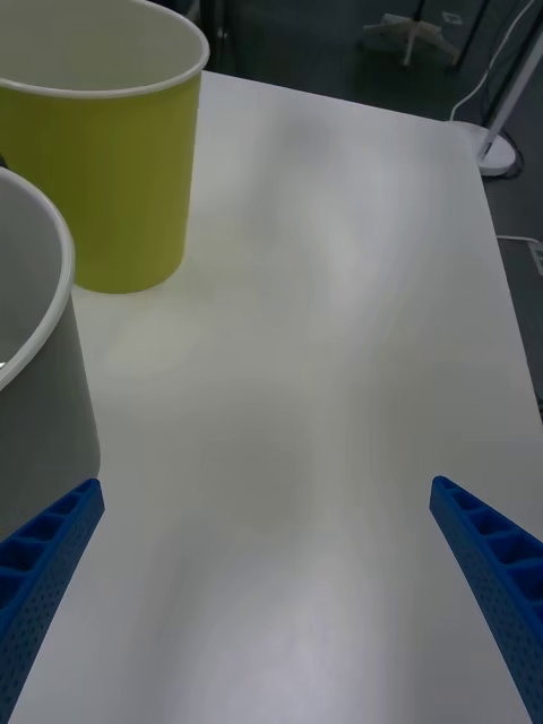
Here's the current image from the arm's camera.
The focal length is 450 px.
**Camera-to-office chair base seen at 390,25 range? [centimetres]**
300.1 centimetres.

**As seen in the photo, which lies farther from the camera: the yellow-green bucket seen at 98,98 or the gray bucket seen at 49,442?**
Farther: the yellow-green bucket

